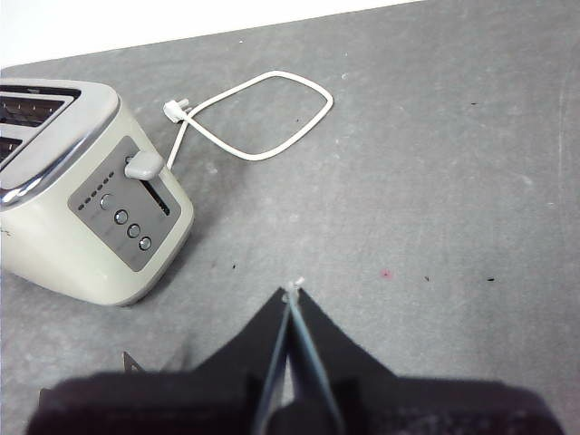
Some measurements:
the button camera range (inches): 14.5
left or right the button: left
